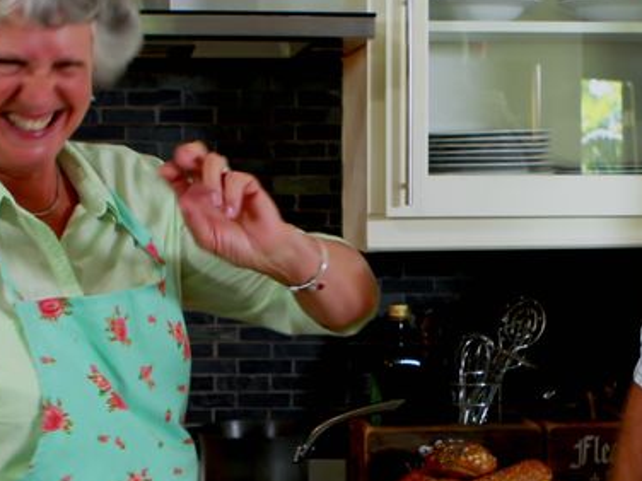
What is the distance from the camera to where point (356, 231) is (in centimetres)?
283

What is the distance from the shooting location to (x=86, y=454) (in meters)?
1.66

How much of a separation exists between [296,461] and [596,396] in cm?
61

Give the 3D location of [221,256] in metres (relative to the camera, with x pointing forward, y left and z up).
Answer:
(1.70, 0.11, -0.02)

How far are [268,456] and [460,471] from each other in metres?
0.37

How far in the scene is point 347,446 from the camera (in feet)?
9.94

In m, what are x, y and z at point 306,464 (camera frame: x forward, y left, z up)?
(2.93, 0.03, -0.42)

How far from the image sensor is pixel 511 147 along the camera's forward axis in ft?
8.66

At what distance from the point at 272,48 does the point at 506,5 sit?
433 millimetres

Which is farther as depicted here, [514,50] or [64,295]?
[514,50]

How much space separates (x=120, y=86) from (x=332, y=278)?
1.37 meters

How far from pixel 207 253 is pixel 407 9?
2.89ft

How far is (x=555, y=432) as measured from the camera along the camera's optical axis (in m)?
2.83

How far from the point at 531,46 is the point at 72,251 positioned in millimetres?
1200

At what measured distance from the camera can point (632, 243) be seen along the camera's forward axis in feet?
8.72

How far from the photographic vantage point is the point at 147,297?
5.72 ft

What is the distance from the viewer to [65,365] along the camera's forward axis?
5.40 ft

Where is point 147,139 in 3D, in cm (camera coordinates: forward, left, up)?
(302, 33, 19)

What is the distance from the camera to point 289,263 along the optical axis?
170cm
